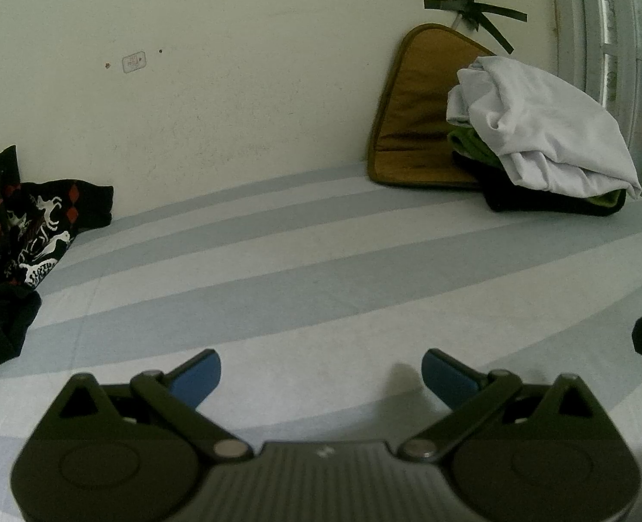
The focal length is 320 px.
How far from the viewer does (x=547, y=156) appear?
0.751ft

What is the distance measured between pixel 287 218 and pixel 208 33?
0.898ft

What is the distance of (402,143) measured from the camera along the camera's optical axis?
0.438m

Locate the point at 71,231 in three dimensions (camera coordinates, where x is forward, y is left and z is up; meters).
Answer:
(0.378, 0.381, 0.048)

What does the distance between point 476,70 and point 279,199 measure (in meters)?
0.288

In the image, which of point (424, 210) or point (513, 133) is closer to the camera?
point (513, 133)

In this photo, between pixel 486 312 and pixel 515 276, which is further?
pixel 515 276

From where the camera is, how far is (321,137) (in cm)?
43.8

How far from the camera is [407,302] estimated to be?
204 millimetres

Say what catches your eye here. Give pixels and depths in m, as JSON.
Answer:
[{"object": "folded white garment", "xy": [540, 127], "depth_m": 0.234}, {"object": "brown cushion", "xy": [420, 110], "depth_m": 0.415}]

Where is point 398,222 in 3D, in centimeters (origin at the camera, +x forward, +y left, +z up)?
(29.4, -7.3, 3.6)

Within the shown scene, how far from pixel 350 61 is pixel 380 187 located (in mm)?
192

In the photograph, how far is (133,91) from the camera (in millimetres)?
331

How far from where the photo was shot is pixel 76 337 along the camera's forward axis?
0.665 ft

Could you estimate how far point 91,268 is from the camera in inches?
11.68

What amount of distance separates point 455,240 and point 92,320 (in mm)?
321

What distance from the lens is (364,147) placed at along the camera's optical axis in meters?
0.463

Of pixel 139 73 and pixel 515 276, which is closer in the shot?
pixel 515 276
